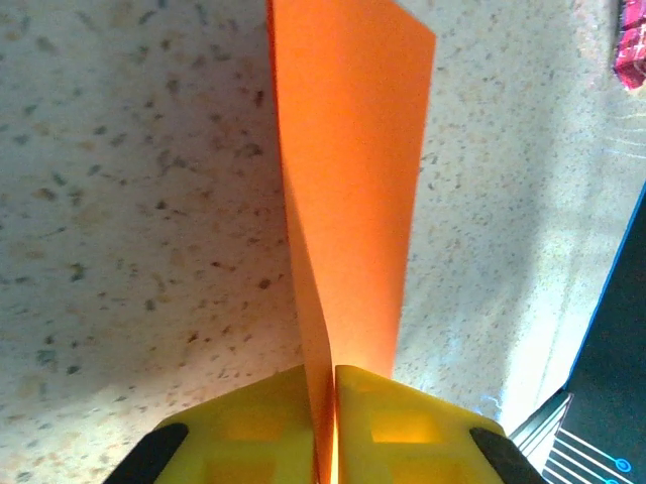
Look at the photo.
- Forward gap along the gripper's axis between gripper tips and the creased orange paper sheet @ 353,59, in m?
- 0.049m
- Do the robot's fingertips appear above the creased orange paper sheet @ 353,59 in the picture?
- No
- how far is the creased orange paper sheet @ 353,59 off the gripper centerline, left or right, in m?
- 0.006m right
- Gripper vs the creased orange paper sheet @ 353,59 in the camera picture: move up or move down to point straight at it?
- Up
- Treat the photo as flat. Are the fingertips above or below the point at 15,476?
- Above
